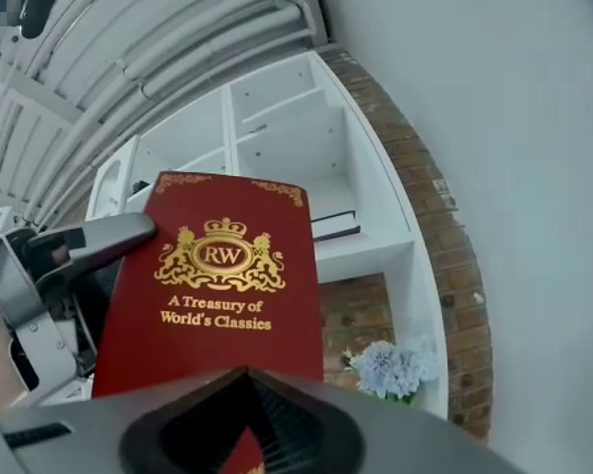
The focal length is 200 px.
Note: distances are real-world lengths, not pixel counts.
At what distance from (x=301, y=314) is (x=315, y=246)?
185 millimetres

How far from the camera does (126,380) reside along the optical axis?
8.0 cm

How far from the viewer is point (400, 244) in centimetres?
30.6

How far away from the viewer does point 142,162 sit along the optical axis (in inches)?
24.34

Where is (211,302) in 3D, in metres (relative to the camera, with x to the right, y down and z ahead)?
(-0.062, 0.048, 0.133)

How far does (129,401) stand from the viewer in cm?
4.0

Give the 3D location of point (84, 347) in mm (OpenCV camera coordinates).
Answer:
(-144, 72, 75)

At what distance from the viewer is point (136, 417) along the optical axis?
0.034 m

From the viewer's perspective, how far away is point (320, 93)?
1.300 ft

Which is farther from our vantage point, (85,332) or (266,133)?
(266,133)

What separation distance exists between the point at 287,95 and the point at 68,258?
0.772 meters

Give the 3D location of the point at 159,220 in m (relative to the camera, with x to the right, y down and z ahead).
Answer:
(-0.122, -0.019, 0.155)

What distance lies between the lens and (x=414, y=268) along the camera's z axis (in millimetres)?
310

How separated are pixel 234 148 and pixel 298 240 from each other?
36.4cm

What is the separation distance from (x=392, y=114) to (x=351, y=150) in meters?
0.487

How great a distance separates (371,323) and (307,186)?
45.3cm

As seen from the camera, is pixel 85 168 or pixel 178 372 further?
pixel 85 168

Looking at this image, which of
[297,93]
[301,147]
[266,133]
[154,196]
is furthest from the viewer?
[297,93]

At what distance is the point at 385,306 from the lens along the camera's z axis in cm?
54.0

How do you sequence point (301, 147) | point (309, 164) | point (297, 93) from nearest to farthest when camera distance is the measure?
point (301, 147) < point (309, 164) < point (297, 93)

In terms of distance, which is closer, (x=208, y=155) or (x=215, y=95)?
(x=208, y=155)

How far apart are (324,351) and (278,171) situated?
53.6cm

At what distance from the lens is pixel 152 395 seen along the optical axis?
50 mm
